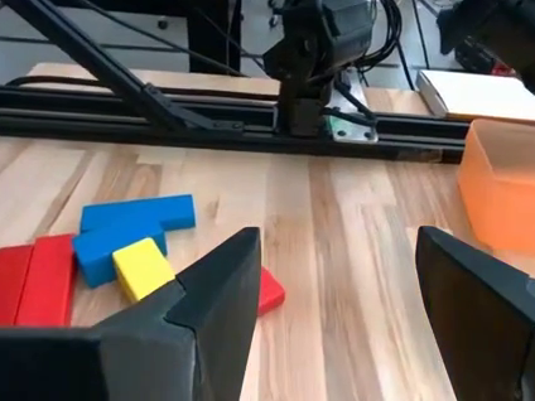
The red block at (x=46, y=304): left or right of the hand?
left

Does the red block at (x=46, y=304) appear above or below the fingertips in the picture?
below

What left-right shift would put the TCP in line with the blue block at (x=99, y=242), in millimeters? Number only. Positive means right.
-158

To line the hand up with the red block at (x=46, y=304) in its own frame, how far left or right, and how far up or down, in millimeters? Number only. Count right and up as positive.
[-178, -119]

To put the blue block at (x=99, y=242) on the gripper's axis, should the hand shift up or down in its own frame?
down

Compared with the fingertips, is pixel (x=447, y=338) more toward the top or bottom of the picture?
bottom

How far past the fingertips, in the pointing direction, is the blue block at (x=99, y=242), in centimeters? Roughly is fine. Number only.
17

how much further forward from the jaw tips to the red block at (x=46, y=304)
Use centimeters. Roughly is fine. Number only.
13

